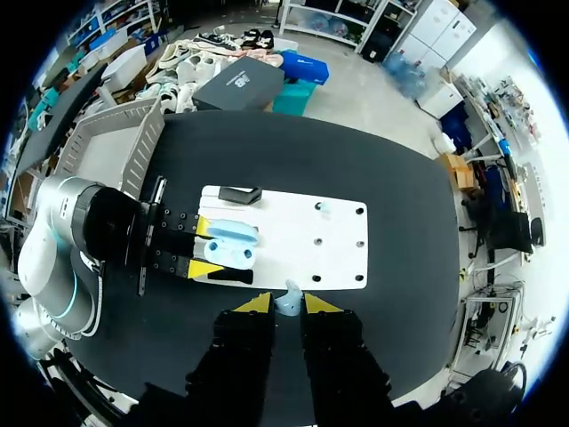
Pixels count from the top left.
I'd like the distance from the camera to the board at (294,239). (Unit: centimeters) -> 30.1
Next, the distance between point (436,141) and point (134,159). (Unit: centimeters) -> 256.5
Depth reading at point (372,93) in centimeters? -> 155.8
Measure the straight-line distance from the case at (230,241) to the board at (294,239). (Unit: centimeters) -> 14.7
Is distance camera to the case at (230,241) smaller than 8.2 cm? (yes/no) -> No.
